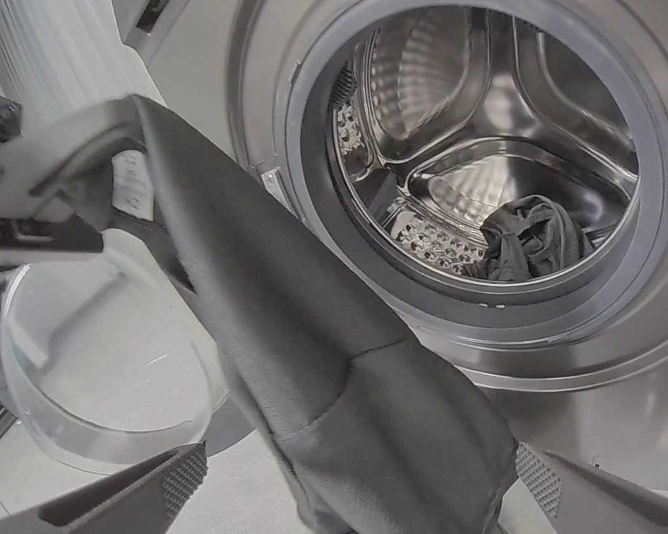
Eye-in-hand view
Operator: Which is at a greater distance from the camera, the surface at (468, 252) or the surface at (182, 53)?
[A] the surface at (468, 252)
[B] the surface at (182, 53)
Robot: A
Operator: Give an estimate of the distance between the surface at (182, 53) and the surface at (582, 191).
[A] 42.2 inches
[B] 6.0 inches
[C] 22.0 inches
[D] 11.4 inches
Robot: C
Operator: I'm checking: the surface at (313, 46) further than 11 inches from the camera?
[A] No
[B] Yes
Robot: A
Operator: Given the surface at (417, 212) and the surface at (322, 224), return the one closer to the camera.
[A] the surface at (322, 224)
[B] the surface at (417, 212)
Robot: A
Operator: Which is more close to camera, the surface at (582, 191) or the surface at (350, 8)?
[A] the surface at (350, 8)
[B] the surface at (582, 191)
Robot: A
